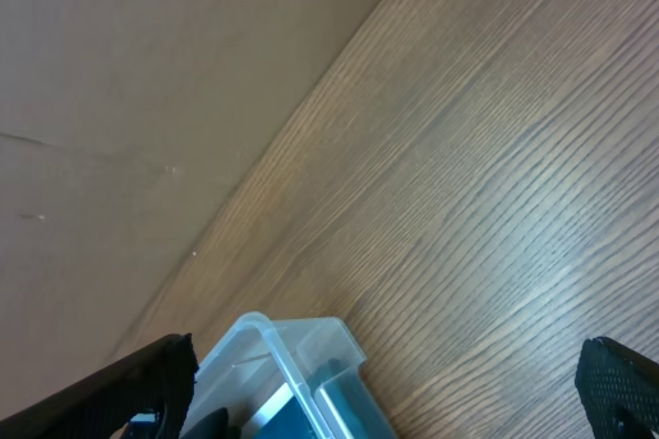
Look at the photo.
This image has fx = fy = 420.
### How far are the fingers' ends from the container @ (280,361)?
307 mm

